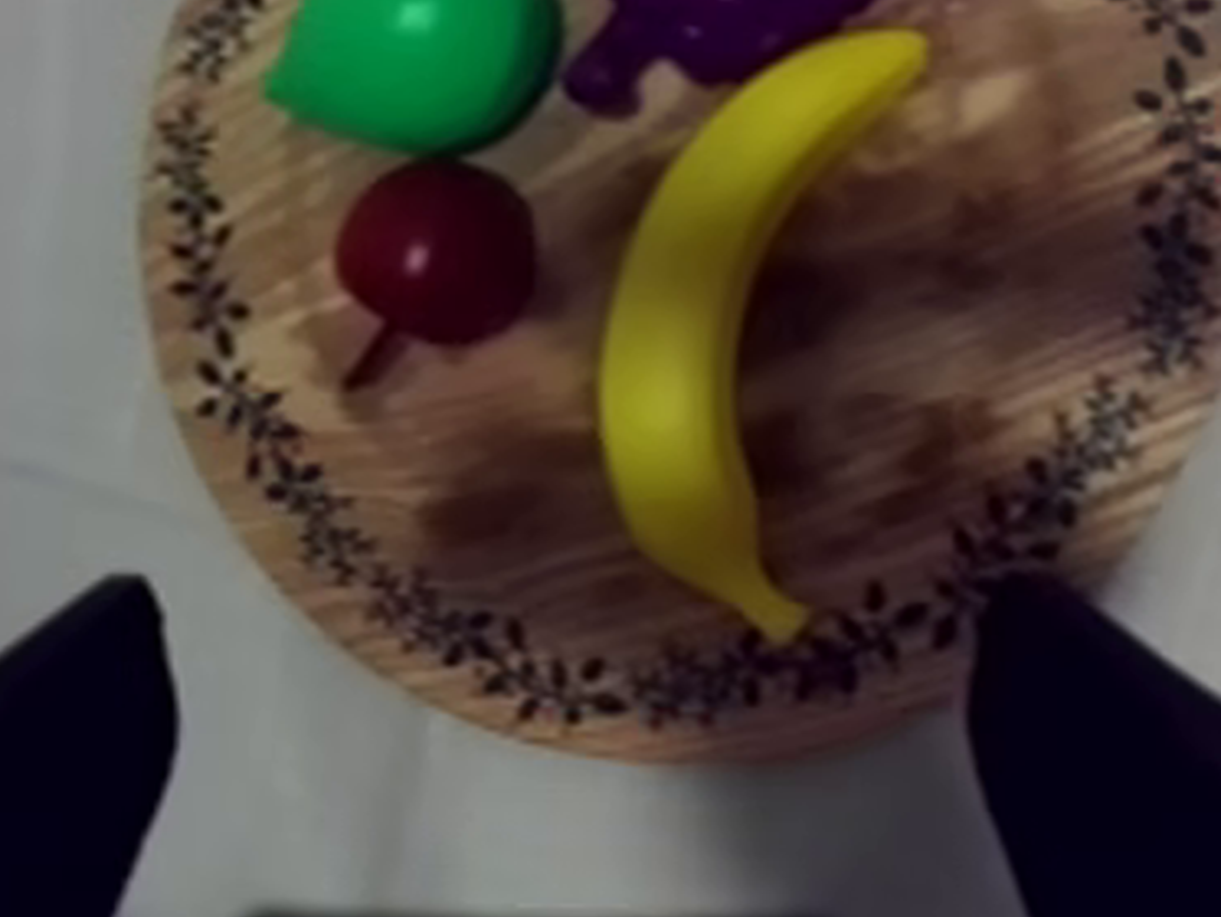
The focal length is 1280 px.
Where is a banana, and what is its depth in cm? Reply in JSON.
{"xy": [810, 103], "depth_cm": 28.4}
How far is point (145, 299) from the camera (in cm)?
35.4
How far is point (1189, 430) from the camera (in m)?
0.279
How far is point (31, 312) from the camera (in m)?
0.379
